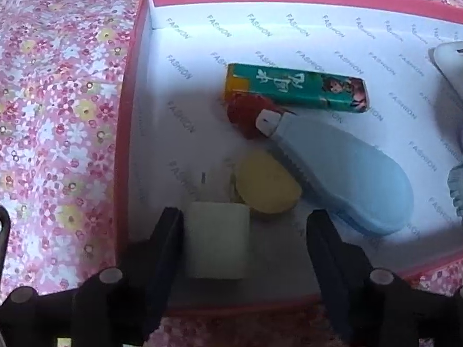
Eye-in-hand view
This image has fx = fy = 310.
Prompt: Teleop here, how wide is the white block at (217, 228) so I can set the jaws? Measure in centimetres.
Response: 2.3 cm

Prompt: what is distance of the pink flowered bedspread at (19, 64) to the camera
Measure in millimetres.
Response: 178 mm

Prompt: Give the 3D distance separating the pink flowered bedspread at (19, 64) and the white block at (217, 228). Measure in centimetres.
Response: 18.6 cm

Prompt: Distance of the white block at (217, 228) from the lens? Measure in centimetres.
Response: 10.9 cm

